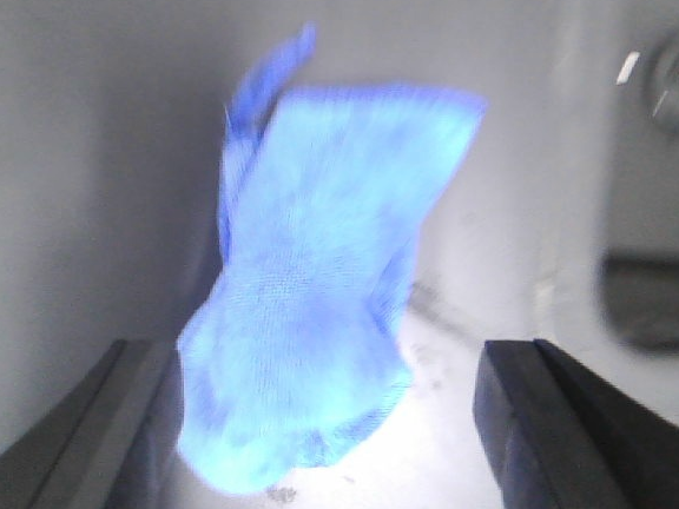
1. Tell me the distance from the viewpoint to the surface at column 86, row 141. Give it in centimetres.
around 20.2 cm
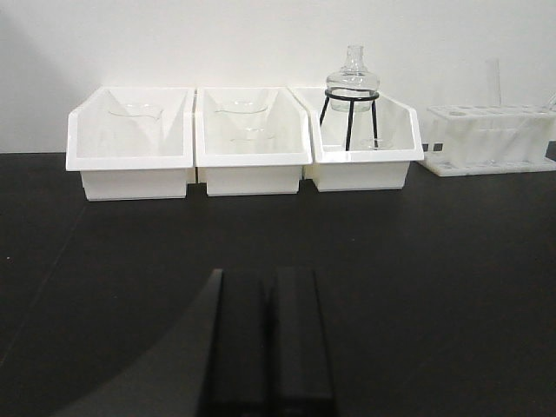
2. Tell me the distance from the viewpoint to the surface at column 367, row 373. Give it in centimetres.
around 7.5 cm
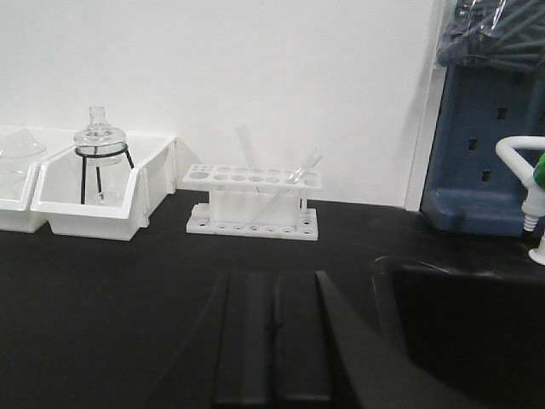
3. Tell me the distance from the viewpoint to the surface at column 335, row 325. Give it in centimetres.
around 8.8 cm
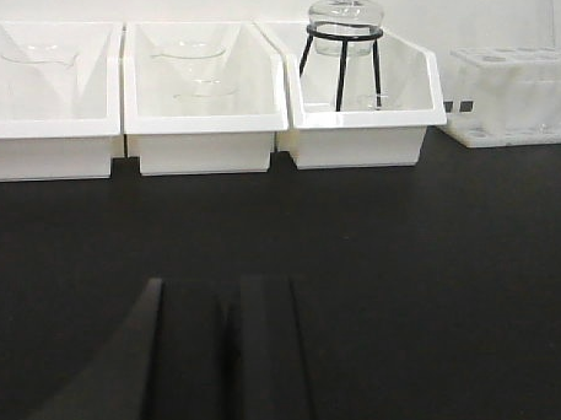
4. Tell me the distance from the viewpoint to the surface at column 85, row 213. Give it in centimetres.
around 51.1 cm
